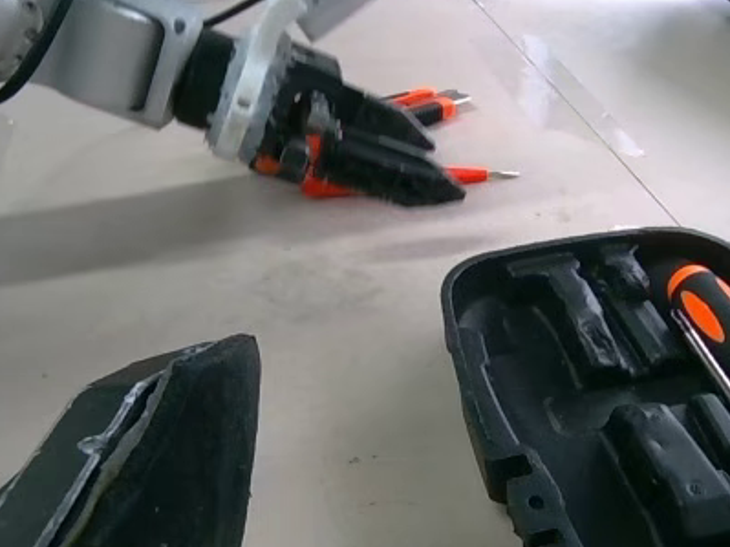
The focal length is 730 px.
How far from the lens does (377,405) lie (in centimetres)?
27.9

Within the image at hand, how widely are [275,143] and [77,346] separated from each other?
4.98 inches

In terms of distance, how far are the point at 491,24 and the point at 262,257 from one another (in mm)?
331

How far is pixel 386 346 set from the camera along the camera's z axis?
0.30 m

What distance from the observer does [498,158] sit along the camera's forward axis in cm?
41.5

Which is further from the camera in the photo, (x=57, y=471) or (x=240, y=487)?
(x=240, y=487)

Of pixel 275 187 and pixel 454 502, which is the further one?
pixel 275 187

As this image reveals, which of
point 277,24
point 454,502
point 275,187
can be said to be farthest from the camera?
point 275,187

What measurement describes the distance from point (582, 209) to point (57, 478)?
1.129ft

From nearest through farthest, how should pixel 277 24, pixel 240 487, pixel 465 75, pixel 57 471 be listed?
1. pixel 57 471
2. pixel 240 487
3. pixel 277 24
4. pixel 465 75

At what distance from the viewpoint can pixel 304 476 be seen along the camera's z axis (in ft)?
0.84

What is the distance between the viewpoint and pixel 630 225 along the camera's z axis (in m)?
0.36

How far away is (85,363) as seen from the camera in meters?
0.31

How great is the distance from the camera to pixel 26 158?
0.44 meters

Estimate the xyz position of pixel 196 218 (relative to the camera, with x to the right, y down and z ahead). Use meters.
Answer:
(-0.086, -0.028, 0.381)

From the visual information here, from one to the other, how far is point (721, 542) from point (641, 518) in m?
0.03

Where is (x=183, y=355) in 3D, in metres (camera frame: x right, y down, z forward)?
(-0.020, 0.009, 0.084)

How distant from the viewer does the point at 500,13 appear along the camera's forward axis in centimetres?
59.7

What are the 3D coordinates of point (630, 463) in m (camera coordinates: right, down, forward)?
(0.090, 0.065, 0.236)

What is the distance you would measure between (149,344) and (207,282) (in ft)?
0.14

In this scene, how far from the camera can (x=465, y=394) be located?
0.25 meters

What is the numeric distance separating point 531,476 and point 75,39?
265 mm

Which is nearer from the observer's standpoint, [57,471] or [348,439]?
[57,471]
